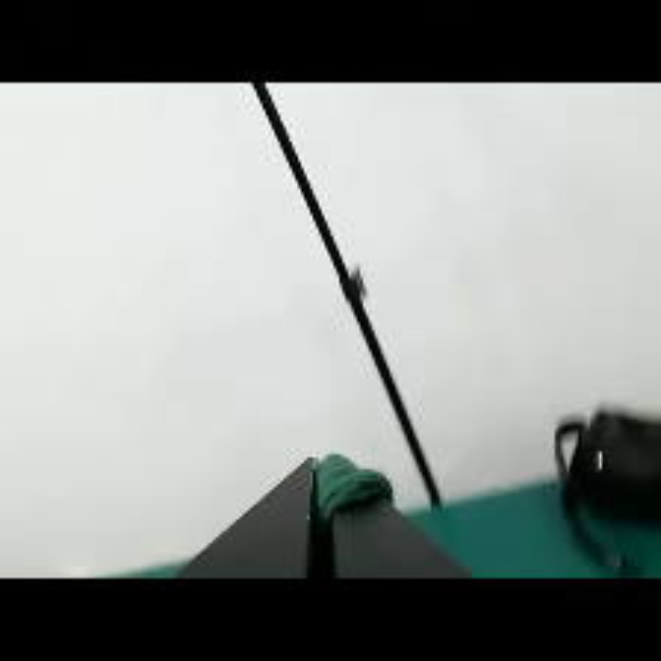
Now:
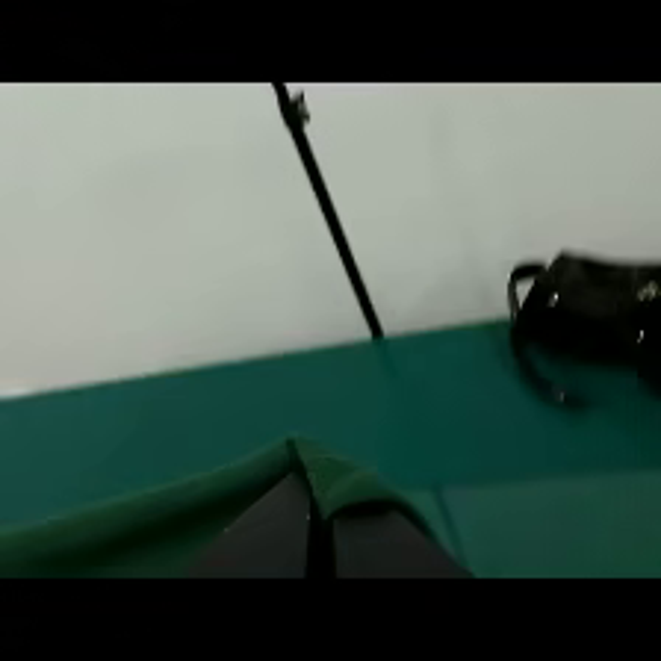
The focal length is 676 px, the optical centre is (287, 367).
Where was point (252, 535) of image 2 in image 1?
on the gripper
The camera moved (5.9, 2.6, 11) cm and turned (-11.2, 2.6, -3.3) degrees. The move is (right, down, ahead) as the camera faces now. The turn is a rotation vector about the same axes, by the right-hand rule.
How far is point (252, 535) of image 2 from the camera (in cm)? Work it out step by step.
In image 1: it moves with the camera, so can't triangulate
Estimated depth ~ 14.5 cm
